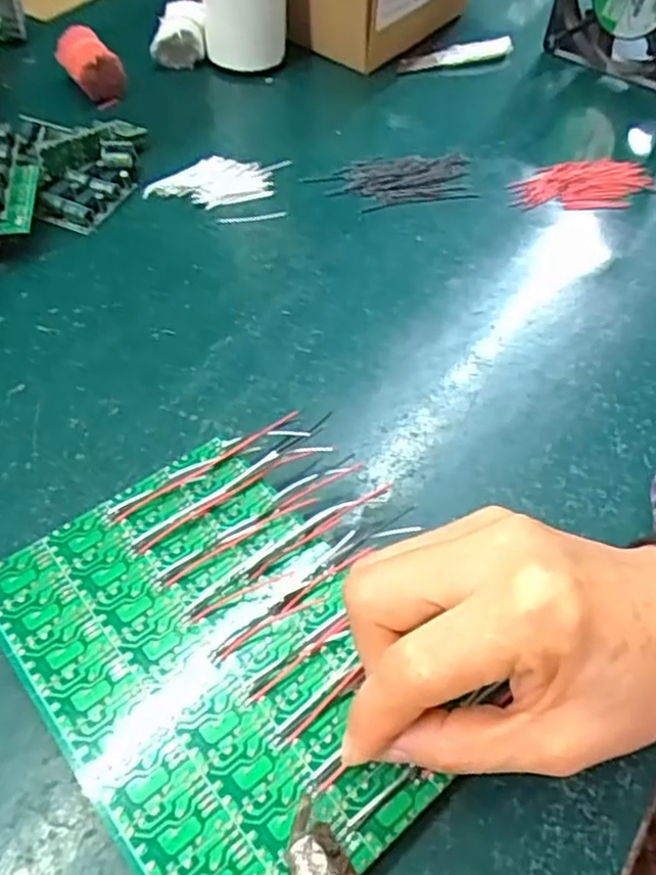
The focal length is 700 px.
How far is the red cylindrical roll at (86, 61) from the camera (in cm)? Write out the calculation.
Opposite edges: (62, 34), (122, 96)
Actual size: about 6.4 cm
Size in pixels = sqrt((122 - 62)^2 + (96 - 34)^2) = 86 px
Distance from the camera = focal length * actual size / size in pixels = 700 * 6.4 / 86 = 52.1 cm
